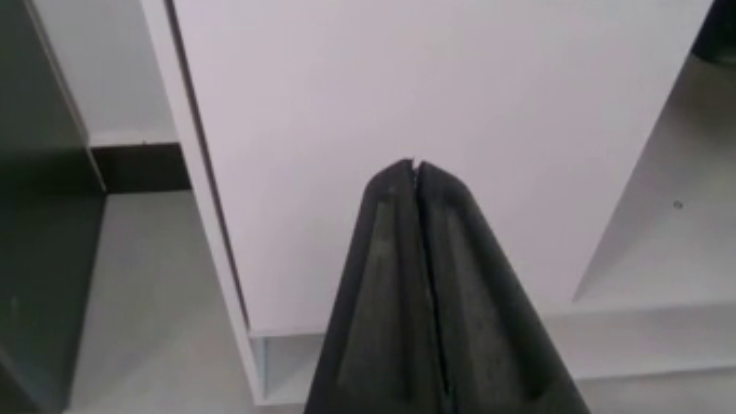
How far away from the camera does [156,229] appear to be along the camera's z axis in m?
0.661

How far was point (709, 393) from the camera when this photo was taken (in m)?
0.579

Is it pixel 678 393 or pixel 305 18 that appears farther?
pixel 678 393

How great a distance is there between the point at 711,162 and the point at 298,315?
0.350 meters

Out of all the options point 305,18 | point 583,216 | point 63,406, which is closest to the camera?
point 305,18

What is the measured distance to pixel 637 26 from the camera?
0.297m

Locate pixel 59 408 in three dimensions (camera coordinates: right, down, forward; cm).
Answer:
(-24.1, 15.8, 54.0)

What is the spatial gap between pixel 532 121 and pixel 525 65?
3.6 centimetres

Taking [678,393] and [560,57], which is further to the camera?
[678,393]

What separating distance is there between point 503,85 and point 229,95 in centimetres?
12.0

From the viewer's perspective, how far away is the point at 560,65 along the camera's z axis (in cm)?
30.9

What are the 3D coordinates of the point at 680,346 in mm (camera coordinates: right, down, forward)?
(255, 114, 572)

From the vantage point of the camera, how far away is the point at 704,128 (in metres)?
0.579

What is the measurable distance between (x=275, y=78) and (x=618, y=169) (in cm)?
18.8

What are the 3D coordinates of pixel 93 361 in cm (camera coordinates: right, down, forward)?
(-22.8, 12.9, 57.9)

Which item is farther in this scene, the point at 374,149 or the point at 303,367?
the point at 303,367

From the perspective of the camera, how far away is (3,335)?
451 mm

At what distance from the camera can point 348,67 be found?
11.66 inches

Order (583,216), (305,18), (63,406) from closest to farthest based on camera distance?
(305,18) < (583,216) < (63,406)

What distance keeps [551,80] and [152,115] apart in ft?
1.393

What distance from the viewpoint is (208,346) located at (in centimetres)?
59.1

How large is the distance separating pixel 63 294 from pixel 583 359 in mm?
423

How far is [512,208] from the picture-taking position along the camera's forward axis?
15.19 inches
